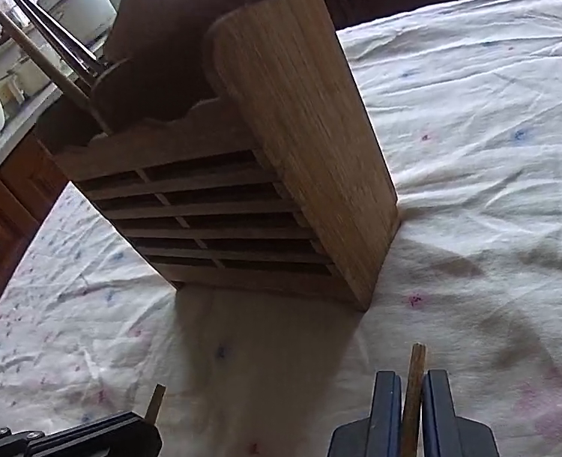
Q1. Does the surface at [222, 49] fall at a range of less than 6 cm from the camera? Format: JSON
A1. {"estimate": false}

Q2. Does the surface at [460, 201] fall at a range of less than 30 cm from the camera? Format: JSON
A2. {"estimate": true}

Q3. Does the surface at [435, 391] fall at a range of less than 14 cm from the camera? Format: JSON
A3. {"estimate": true}

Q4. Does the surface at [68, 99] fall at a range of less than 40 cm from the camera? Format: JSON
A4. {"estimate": true}

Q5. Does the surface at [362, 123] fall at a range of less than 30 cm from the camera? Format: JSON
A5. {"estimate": true}

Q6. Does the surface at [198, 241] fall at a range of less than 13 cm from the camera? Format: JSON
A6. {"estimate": false}

